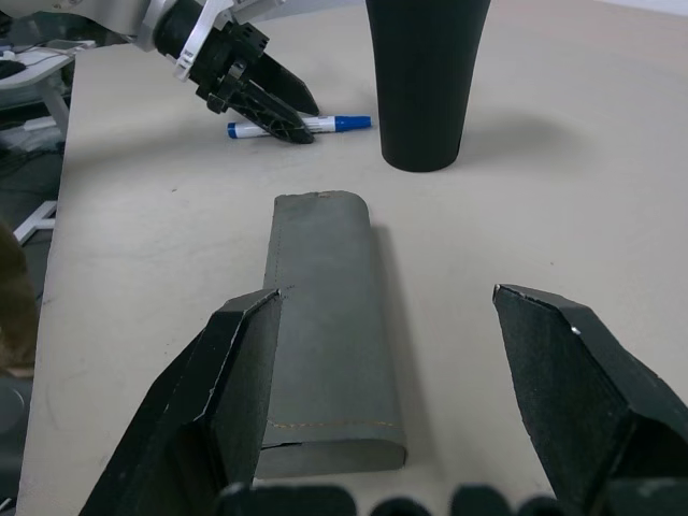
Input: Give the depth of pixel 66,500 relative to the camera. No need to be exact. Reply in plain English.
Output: Somewhere near 165 mm.
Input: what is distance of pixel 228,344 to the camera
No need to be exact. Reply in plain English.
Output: That's 71 mm.
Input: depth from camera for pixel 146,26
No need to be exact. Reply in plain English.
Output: 303 mm or so.
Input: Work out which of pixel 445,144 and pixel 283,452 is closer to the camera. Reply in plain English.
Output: Going with pixel 283,452.
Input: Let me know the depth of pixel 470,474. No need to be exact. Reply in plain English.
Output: About 155 mm from the camera.
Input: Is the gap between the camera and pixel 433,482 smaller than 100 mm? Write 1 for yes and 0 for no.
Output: 0
